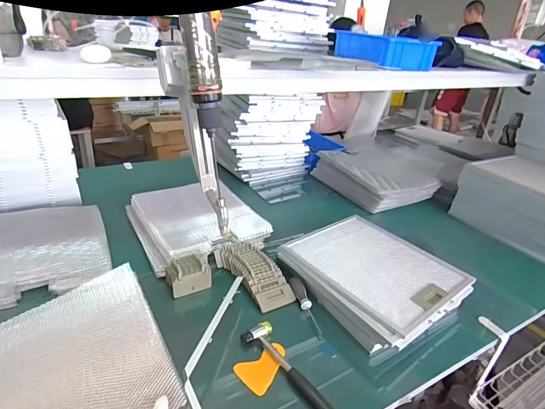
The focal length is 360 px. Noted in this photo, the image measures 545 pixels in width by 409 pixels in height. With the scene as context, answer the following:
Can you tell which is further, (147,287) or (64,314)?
(147,287)

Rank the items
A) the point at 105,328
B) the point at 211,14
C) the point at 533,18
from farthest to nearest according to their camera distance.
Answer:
the point at 533,18, the point at 105,328, the point at 211,14

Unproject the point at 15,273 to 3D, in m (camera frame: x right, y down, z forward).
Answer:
(-0.517, 0.138, 0.730)

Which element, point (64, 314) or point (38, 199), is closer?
point (64, 314)

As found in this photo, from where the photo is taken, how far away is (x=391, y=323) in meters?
0.673

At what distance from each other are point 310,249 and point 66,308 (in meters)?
0.507

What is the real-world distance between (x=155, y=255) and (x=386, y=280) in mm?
534

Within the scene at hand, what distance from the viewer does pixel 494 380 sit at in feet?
2.765

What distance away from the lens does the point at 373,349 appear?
2.190 ft

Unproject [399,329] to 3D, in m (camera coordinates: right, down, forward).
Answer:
(0.230, 0.225, 0.655)

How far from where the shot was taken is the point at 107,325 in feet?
1.994

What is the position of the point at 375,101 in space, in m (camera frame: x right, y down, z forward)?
(0.556, -0.558, 1.958)

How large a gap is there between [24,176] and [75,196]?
5.32 inches

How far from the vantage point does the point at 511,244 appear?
106.0 centimetres

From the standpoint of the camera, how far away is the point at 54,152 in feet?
3.194

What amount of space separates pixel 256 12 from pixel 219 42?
0.179 m

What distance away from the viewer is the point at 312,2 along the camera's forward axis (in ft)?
3.752

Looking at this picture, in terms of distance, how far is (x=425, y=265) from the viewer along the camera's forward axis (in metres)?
0.837

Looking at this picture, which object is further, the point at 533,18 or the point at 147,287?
the point at 533,18

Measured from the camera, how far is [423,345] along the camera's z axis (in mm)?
772

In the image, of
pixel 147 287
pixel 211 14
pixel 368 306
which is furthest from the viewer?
pixel 147 287

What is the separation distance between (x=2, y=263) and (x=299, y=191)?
98.3 centimetres

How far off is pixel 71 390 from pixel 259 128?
92.4 centimetres
